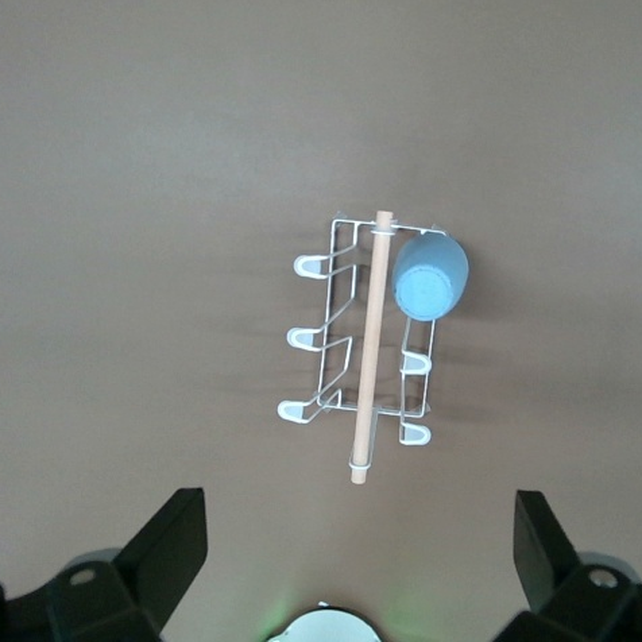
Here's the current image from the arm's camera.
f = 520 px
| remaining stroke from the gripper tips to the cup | 30 cm |
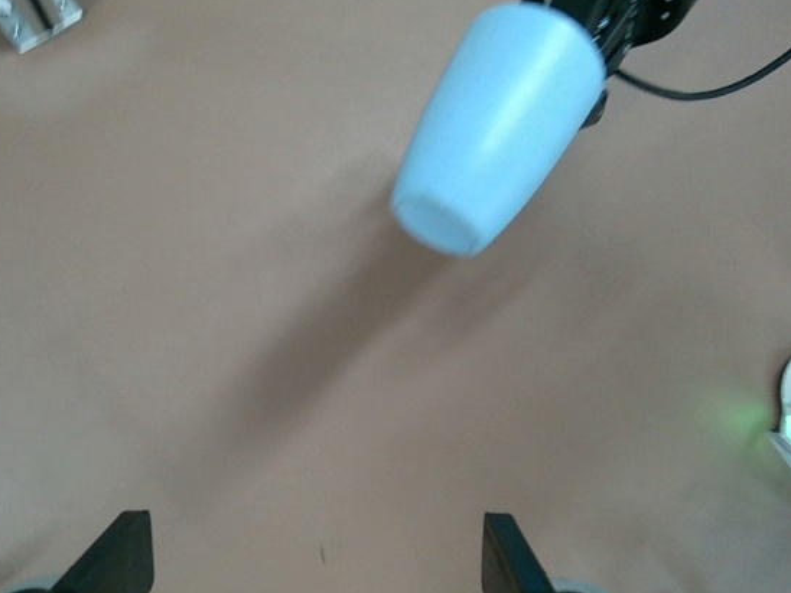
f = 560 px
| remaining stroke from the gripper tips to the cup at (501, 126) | 19 cm |
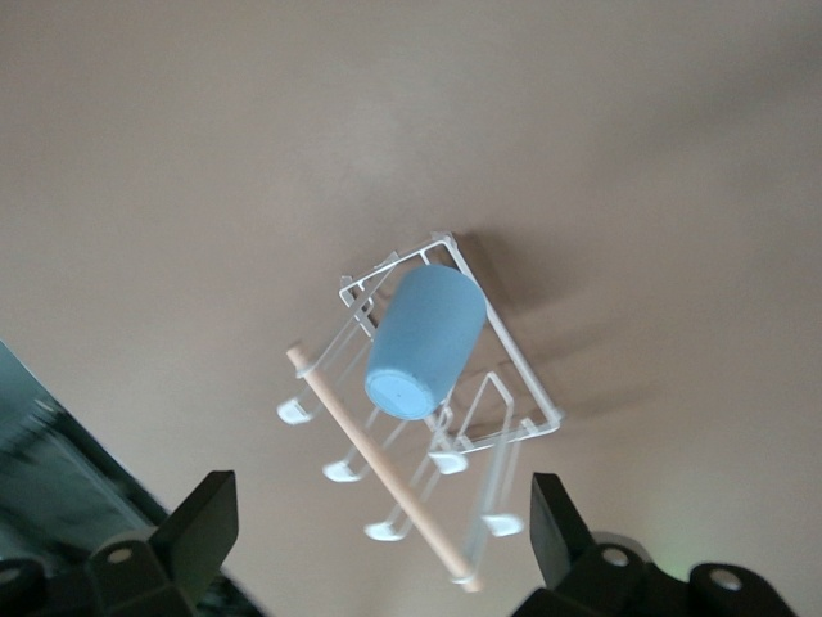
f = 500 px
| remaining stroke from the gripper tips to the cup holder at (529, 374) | 32 cm |
